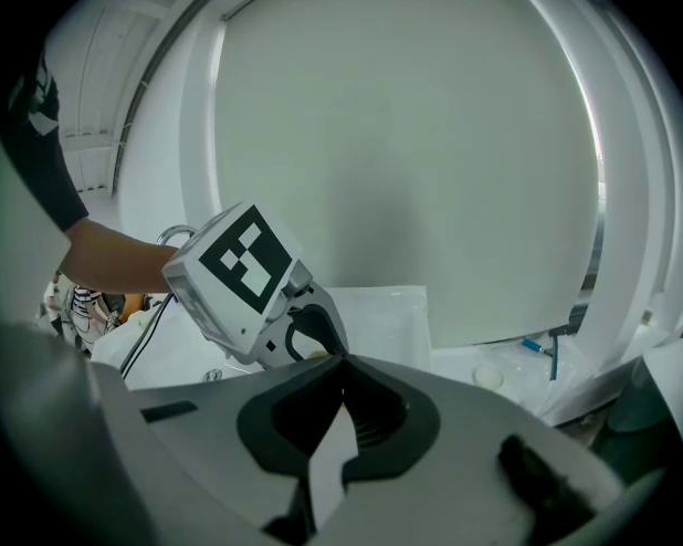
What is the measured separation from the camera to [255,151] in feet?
1.624

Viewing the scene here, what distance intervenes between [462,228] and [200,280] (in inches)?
21.68

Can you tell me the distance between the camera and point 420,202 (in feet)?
1.373

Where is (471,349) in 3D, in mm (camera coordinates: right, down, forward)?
(511, 304, 525)

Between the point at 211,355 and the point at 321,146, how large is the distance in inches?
28.03

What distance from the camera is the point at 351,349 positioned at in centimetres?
24.5

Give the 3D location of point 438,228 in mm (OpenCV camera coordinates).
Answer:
(276, -128, 428)

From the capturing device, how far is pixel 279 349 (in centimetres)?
13.6

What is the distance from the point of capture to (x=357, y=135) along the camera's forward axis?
39.6cm

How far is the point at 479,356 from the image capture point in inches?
19.53

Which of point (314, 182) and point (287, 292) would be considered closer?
point (287, 292)

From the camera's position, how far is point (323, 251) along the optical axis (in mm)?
555

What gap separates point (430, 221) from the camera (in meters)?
0.428

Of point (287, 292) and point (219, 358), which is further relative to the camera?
point (219, 358)

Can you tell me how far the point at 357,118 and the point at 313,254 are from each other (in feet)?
1.473

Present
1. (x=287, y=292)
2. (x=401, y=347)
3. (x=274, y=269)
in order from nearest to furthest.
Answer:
(x=274, y=269) → (x=287, y=292) → (x=401, y=347)

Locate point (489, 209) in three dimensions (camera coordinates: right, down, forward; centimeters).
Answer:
(41.6, -17.9, 36.2)

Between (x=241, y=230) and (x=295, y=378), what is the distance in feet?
0.278

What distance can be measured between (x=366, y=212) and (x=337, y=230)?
10.5cm

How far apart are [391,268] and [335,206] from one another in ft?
0.852

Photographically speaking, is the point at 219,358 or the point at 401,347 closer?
the point at 401,347

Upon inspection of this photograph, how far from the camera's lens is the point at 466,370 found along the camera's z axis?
1.554ft

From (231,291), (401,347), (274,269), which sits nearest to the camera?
(231,291)
